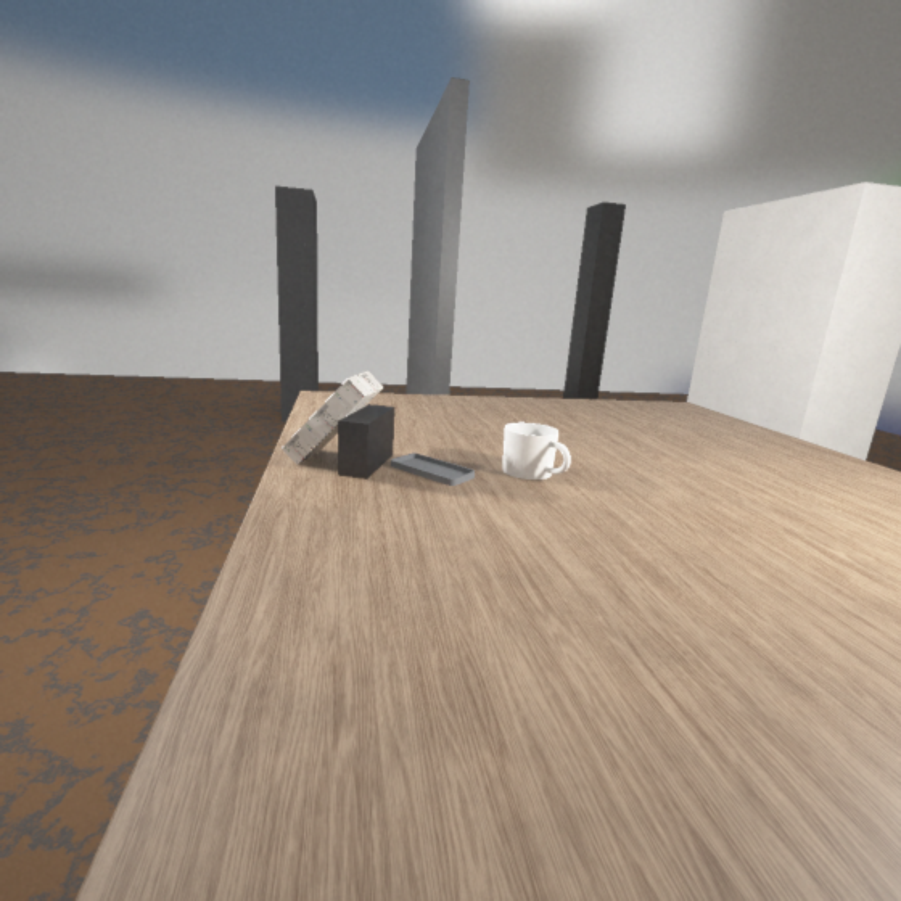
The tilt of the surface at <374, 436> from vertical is 0 degrees.
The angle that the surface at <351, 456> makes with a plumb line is 0 degrees.
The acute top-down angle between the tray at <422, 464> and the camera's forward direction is 54 degrees.
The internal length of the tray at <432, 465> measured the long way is 12 centimeters.
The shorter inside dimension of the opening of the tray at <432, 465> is 6 centimeters.
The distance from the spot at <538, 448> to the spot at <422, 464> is 19 centimeters.
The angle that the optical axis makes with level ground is 16 degrees.
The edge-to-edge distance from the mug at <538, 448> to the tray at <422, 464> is 6 centimeters.
